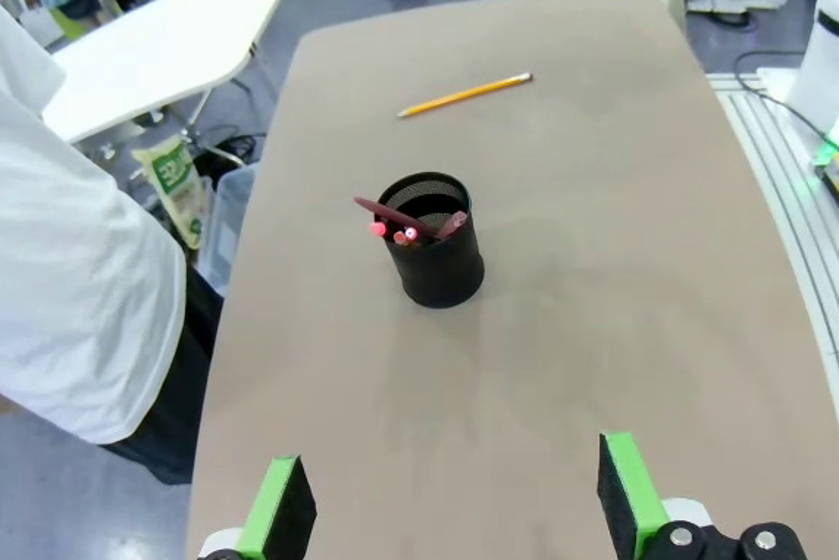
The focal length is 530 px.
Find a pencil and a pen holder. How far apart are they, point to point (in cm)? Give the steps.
Pencil: at (520, 78), depth ≈ 64.5 cm
Pen holder: at (438, 269), depth ≈ 45.2 cm
Difference in the image plane ≈ 28.7 cm
Depth difference = 64.5 - 45.2 = 19.3 cm
Straight-line distance = √(difference in the image plane² + depth difference²) = √(28.7² + 19.3²) = 34.6 cm
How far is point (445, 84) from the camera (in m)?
0.67
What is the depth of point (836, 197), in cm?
62.4
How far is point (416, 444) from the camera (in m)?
0.45
